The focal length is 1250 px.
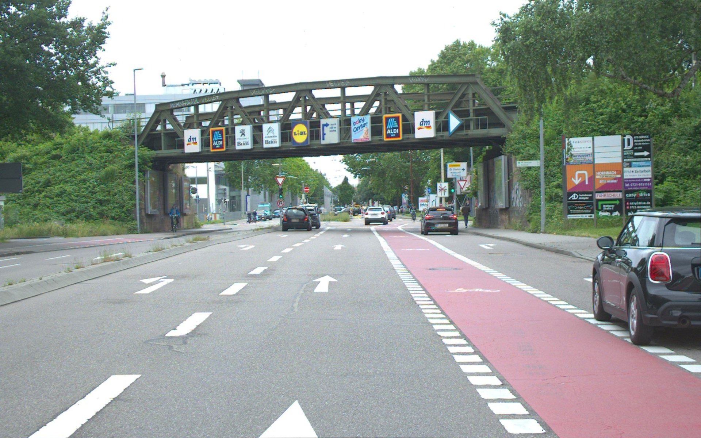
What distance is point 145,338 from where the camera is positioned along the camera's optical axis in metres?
13.9

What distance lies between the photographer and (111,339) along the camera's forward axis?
14018mm

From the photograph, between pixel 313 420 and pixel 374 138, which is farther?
pixel 374 138

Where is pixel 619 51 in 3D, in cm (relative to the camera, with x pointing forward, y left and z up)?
(3560, -773, 461)

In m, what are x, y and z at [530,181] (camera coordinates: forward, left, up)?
(60.64, -8.83, 1.58)

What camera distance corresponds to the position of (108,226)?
7075 cm

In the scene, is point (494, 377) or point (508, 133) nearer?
point (494, 377)

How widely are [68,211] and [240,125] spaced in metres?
11.9

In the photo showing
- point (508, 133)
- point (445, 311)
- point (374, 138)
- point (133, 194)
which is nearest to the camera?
point (445, 311)

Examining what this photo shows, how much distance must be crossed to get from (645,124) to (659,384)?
50634 millimetres

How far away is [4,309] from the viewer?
17.6 meters

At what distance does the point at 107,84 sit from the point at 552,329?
46552 mm

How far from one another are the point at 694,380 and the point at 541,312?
251 inches

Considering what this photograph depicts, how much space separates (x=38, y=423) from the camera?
8706 mm

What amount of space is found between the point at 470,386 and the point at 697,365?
257 cm

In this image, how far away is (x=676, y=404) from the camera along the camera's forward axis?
9467 mm

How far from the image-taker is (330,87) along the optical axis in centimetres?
7450

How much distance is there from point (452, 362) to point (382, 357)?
2.43 ft

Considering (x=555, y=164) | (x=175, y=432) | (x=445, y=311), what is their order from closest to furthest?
1. (x=175, y=432)
2. (x=445, y=311)
3. (x=555, y=164)

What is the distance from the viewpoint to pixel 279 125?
76.5 meters

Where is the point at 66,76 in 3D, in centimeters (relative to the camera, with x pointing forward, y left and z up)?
(5434, 1225, 597)

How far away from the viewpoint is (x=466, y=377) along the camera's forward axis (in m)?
10.9

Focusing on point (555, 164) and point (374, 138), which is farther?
point (374, 138)
